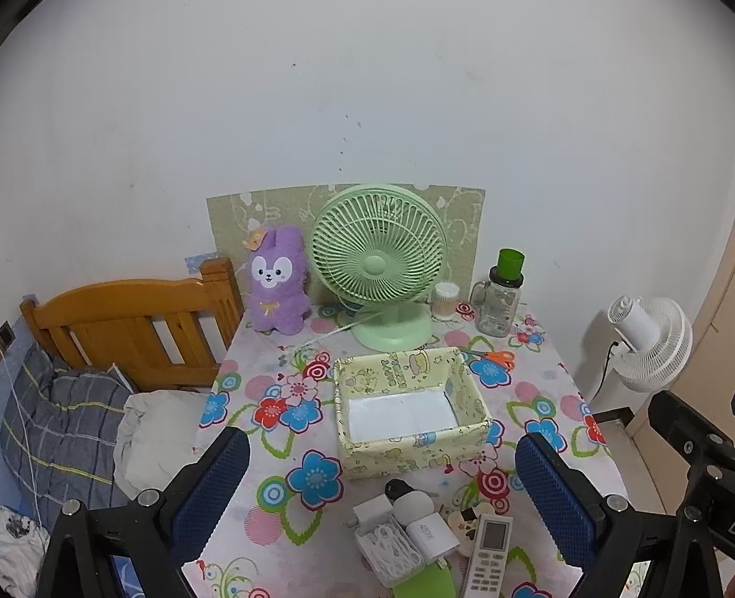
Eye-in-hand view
> The point at (473, 564) further away than the point at (207, 521)?
Yes.
> how far apart the point at (474, 134) and the point at (505, 282)
In m, please.
0.308 meters.
> Which has the larger depth value, the point at (474, 134) or the point at (258, 538)?
The point at (474, 134).
> From the camera, how far is the point at (538, 386)? In m, please.
0.533 meters.
> The point at (505, 282): more than 1.3 meters from the lens or not?
No.
> Can you estimate how far the point at (207, 521) is from the point at (473, 564)? In m, please.
0.356 meters.
> I'd like the distance from the camera to the point at (372, 498). In m, please.
0.341 meters.
> What distance separates the point at (372, 498) from the point at (258, 538)? In m, please.
0.168 meters.
